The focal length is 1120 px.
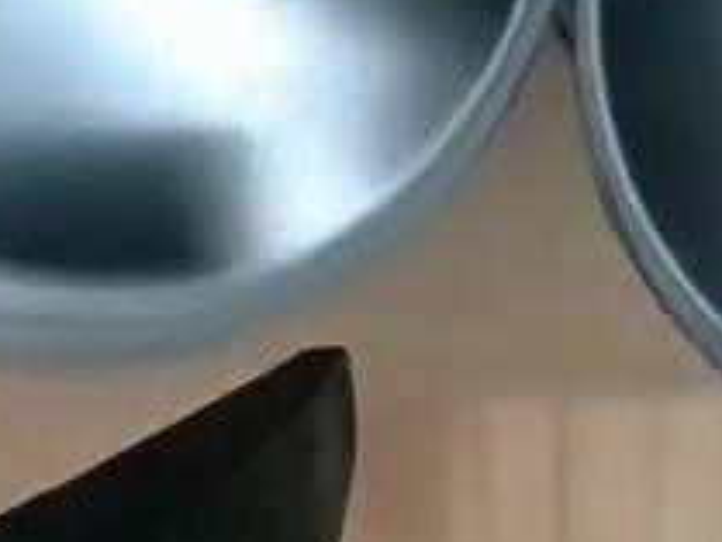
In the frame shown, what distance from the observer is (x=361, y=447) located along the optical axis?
0.242 metres

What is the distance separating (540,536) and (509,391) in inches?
1.38

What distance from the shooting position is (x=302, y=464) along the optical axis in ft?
0.310

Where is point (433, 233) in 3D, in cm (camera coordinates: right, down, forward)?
(1.2, -0.6, 18.4)

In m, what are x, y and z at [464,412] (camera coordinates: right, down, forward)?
(0.022, 0.029, 0.237)

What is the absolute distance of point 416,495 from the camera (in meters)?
0.244

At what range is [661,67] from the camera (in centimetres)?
7.6

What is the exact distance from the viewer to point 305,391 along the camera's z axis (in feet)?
0.322

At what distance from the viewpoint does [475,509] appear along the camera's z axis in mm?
244

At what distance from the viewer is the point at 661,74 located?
0.076m

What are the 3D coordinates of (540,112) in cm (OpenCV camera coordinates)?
(2.9, -2.5, 17.7)

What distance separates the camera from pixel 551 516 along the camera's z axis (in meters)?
0.242

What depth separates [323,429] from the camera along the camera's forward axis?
0.099 meters
